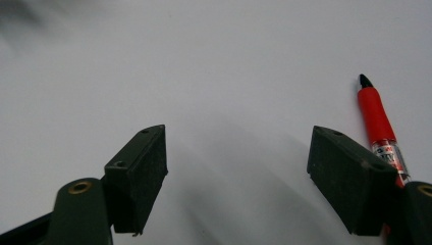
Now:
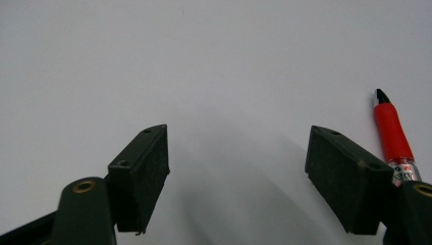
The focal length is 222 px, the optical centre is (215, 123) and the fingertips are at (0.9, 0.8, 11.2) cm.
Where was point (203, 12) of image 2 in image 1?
[190, 14]
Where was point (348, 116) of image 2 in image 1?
[333, 104]
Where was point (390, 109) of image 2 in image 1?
[373, 93]
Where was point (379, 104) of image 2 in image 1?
[362, 89]
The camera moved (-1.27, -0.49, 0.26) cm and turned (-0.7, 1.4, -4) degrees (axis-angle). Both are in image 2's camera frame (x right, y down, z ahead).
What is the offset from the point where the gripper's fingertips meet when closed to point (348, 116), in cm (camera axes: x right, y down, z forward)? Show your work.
Match in image 1: (333, 104)
Lens distortion: small
Corrected for the turn = (333, 104) rotated by (0.7, -1.4, 4) degrees = (327, 110)
Disparity in x = 327 - 348 = -21 px
Pixels from centre = 327 - 215 = 112 px
Depth = (focal length × move right - pixels from centre × move ahead) / disparity = (222 × (-1.27) - 112 × 0.26) / (-21) = (-281.94 - 29.12) / (-21) = -311.06 / (-21) = 14.8 cm
Right of the camera = (x - centre x) × depth / focal length = (348 - 215) × 14.8 / 222 = 8.9 cm
Down from the camera = (y - centre y) × depth / focal length = (116 - 123) × 14.8 / 222 = -0.5 cm
From the fingertips = (right, down, depth) - fingertips = (8.9, -0.5, 14.8) - (0.9, 0.8, 11.2) = (8.0, -1.3, 3.6) cm
Between the fingers? no
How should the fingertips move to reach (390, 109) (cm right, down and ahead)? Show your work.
Match in image 1: (373, 93)
Lens distortion: small
Corrected for the turn = (373, 93) rotated by (0.7, -1.4, 4) degrees = (367, 102)
Disparity in x = 367 - 390 = -23 px
Pixels from centre = 367 - 215 = 152 px
Depth = (focal length × move right - pixels from centre × move ahead) / disparity = (222 × (-1.27) - 152 × 0.26) / (-23) = (-281.94 - 39.52) / (-23) = -321.46 / (-23) = 14.0 cm
Right of the camera ≈ 11.2 cm
Down from the camera ≈ -0.9 cm
From the fingertips = (right, down, depth) - fingertips = (11.2, -0.9, 14.0) - (0.9, 0.8, 11.2) = (10.3, -1.7, 2.8) cm
Between the fingers? no
